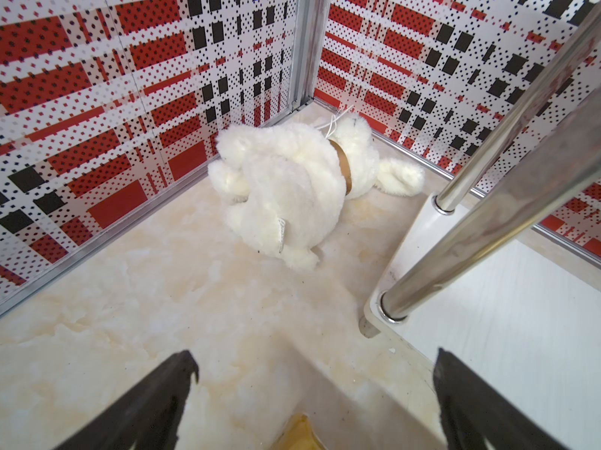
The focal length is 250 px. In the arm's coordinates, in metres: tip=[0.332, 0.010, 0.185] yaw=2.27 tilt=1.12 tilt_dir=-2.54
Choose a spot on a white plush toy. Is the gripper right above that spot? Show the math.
White plush toy: at (289, 187)
Spot straight below the gripper: (271, 401)
Error right in the image ~ -0.005 m (as if seen from straight overhead; perspective puts the point's pixel right of the landing spot)
Error up in the image ~ 0.153 m
Image right, in the arm's axes = (cos(yaw), sin(yaw)) = (cos(2.27), sin(2.27)) = (-0.644, 0.765)
Image up, in the arm's axes = (-sin(yaw), cos(yaw)) = (-0.765, -0.644)
Move = error right * image right + error up * image up = -0.005 * (-0.644, 0.765) + 0.153 * (-0.765, -0.644) = (-0.114, -0.102) m
Goal = tip + move = (0.332, 0.010) + (-0.114, -0.102) = (0.218, -0.092) m
Length of the move = sqrt((-0.114)**2 + (-0.102)**2) = 0.153 m
Lined up (within 0.02 m)? 0.153 >= 0.02, so no
